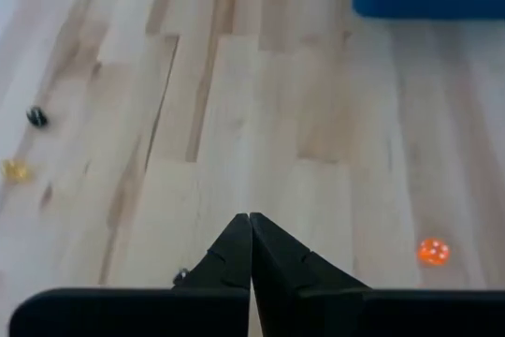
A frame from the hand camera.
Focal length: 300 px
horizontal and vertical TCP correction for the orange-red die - Right 14.8 cm, down 7.5 cm.
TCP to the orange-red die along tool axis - 9.4 cm.
